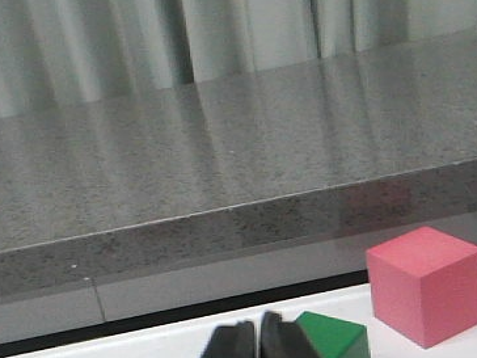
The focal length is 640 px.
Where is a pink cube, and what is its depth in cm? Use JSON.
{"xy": [425, 272], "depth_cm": 45.0}
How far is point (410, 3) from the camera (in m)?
1.168
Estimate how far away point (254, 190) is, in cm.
54.8
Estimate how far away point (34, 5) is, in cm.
107.4
